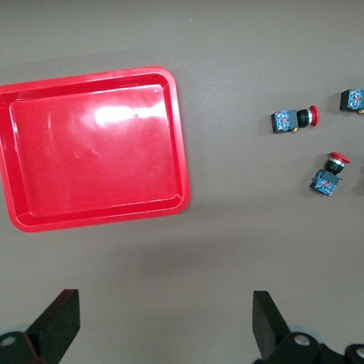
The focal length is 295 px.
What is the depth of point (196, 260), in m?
0.58
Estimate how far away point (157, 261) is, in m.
0.58
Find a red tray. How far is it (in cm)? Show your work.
Position in the image: (88, 148)
Opposite edges: (79, 76), (98, 224)
Apparent size = sqrt((98 - 79)^2 + (224 - 76)^2) = 149 px
Actual size ≈ 26.0 cm
Depth = focal length * actual size / apparent size = 295 * 26.0 / 149 = 51.5 cm
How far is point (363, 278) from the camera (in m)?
0.60
